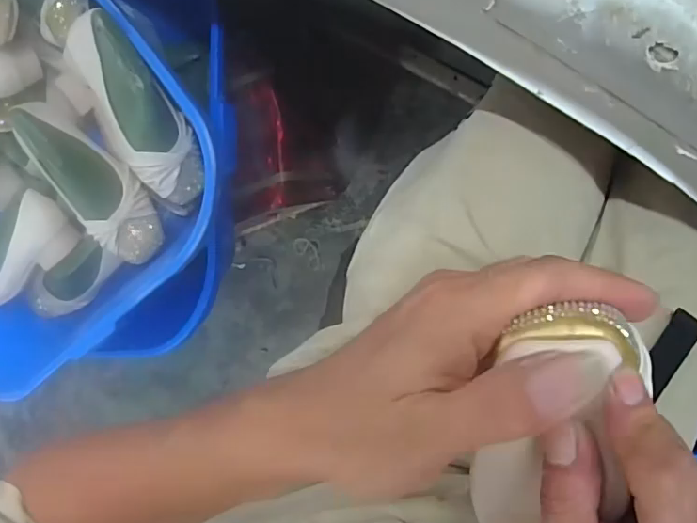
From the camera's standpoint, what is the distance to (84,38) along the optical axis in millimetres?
517

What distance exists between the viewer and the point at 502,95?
0.41m

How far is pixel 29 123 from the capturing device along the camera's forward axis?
0.56 m

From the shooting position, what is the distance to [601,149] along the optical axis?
0.41 metres

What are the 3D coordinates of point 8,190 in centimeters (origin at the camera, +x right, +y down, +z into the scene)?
(-48.9, -10.8, 73.2)

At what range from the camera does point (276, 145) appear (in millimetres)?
818

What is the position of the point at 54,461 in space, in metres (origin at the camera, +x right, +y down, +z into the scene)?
(-0.155, 0.108, 0.267)

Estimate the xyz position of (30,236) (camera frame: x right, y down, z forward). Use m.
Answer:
(-0.382, -0.033, 0.623)

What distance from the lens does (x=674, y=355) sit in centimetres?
33.4

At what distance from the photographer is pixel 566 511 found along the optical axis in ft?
0.61

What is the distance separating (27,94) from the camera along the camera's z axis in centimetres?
64.2

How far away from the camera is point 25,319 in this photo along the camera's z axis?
0.76 m

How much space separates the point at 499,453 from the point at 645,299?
0.280ft
